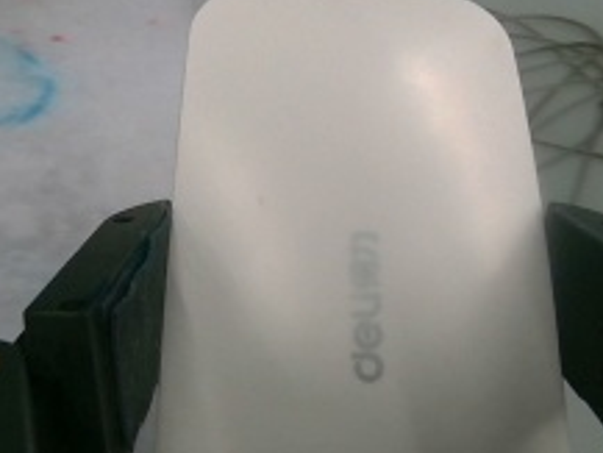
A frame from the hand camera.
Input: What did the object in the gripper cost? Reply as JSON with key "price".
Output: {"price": "can't tell from the photo"}
Input: How much distance separates the camera from the scribble located at [559, 76]?
Output: 163 mm
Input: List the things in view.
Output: White rounded object, dark gripper fingers, thin wires, marked pale surface
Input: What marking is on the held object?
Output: It has grey lettering that reads "deli", followed by fainter characters.
